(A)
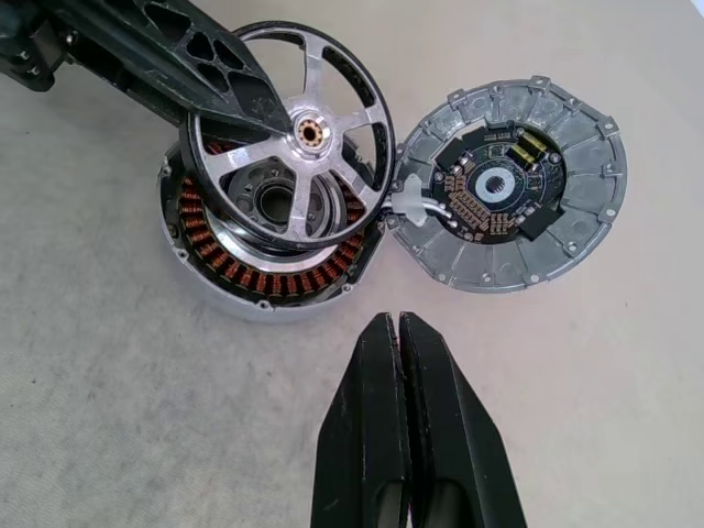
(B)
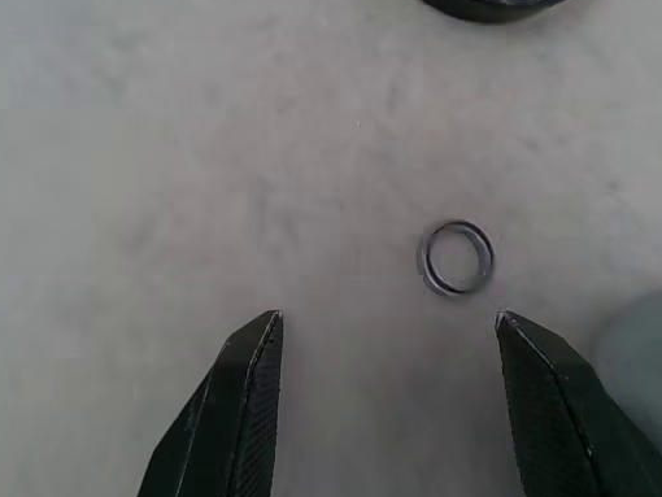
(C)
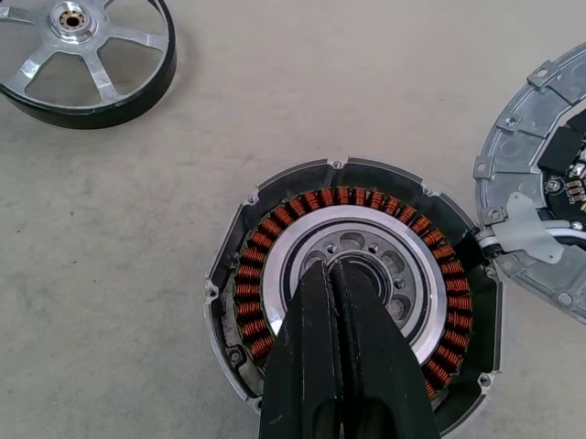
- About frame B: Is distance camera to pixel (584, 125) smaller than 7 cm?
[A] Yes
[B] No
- B
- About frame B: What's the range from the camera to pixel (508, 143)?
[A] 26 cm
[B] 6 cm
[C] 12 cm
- C
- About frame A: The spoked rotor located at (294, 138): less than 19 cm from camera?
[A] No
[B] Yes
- B
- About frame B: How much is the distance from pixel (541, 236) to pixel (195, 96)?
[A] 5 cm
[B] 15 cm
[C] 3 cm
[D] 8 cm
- D
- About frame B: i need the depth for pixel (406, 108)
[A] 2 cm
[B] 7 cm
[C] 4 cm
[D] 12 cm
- D
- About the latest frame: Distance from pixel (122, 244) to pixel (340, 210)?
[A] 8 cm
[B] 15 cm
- A
